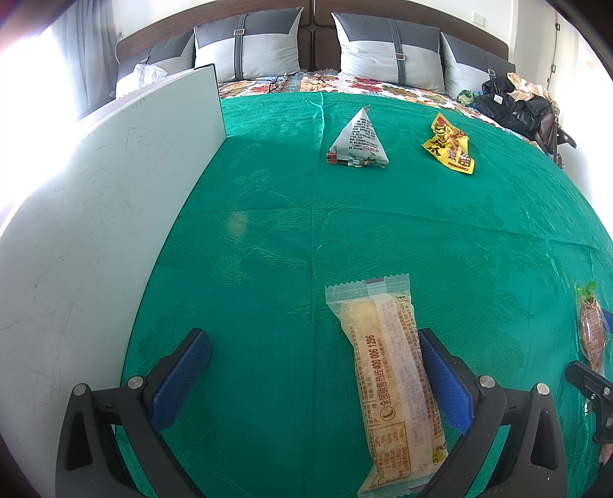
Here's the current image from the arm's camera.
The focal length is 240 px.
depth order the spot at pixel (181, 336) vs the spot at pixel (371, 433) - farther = spot at pixel (181, 336)
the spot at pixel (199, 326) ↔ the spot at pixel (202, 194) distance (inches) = 4.6
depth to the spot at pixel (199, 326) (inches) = 4.6
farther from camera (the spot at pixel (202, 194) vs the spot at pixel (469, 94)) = spot at pixel (469, 94)
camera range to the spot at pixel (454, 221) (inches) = 6.4
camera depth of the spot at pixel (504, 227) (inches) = 6.3
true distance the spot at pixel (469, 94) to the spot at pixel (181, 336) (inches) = 54.3
